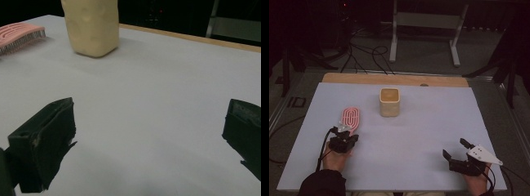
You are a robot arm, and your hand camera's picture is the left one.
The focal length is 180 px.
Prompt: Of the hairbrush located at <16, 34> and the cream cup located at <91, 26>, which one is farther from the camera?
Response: The hairbrush

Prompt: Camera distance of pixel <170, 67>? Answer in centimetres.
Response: About 31.5cm

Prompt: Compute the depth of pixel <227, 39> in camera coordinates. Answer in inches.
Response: About 60.9in

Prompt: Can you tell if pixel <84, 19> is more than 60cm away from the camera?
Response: No

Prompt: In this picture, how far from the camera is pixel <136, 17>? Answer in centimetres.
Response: About 165.4cm

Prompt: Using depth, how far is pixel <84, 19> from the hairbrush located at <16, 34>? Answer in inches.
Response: About 6.8in

